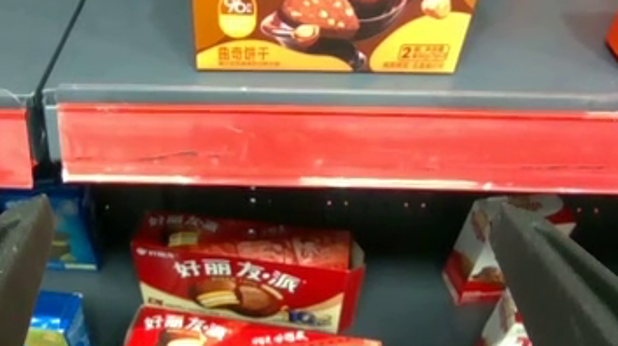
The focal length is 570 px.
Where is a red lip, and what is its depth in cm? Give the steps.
Location: (414, 149)
Edges: (427, 189), (428, 110)
Size in pixels = √((428 - 427)² + (189 - 110)²) = 79 px
Real size ≈ 4.1 cm
Distance from the camera = focal length · real size / size in pixels = 570 · 4.1 / 79 = 29.6 cm
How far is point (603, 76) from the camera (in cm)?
28.3
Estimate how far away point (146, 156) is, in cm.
29.5
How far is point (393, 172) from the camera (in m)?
0.291
